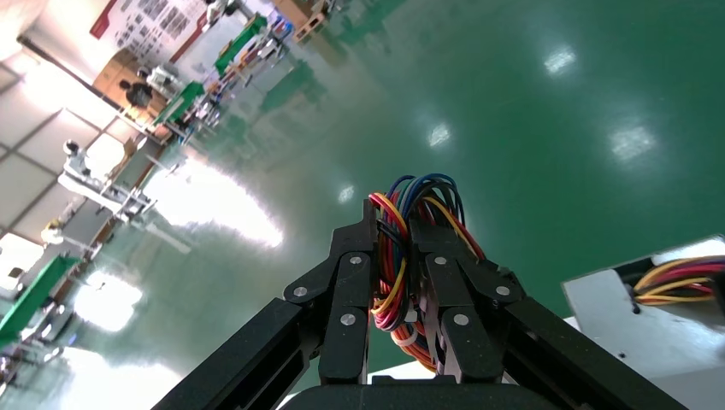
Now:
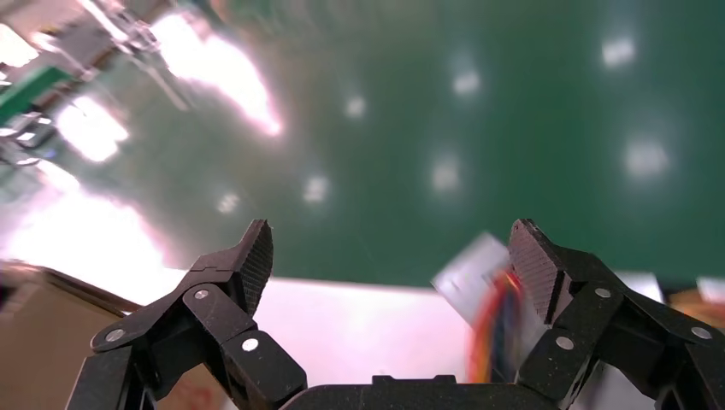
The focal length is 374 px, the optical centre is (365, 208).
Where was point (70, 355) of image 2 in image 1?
out of view
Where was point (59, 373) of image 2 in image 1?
out of view
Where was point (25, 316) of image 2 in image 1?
out of view
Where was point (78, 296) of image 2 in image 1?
out of view
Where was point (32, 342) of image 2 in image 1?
out of view
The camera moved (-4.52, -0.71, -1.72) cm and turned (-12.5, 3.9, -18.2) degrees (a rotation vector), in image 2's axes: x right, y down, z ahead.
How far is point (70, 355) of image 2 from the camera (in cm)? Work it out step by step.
Match in image 1: out of view, so can't triangulate
Depth ≈ 32.5 cm
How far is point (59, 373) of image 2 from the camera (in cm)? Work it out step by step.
Match in image 1: out of view, so can't triangulate
Depth ≈ 31.6 cm
